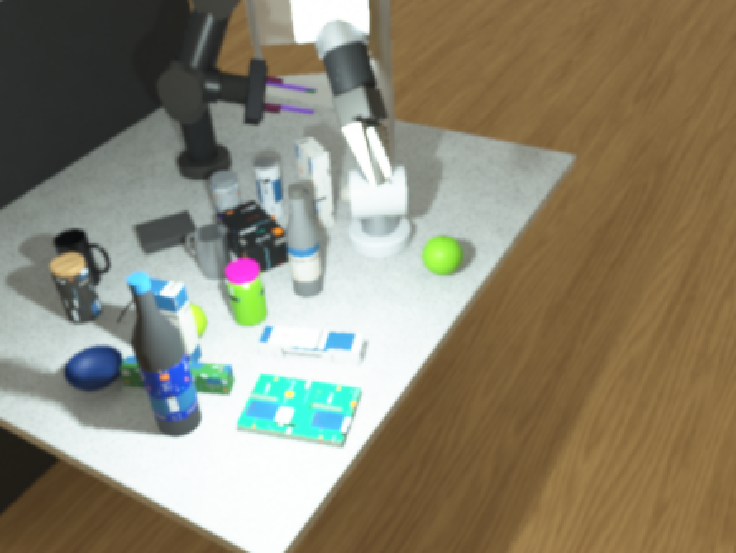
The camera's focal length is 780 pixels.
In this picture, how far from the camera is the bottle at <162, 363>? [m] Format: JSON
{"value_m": 1.15}
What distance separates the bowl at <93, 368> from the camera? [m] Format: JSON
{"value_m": 1.39}
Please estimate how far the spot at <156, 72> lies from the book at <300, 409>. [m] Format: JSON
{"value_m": 1.32}
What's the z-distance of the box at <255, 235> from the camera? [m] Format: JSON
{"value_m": 1.59}
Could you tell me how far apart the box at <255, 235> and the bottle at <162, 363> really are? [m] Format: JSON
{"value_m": 0.49}
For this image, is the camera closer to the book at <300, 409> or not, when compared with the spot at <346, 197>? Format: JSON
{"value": true}
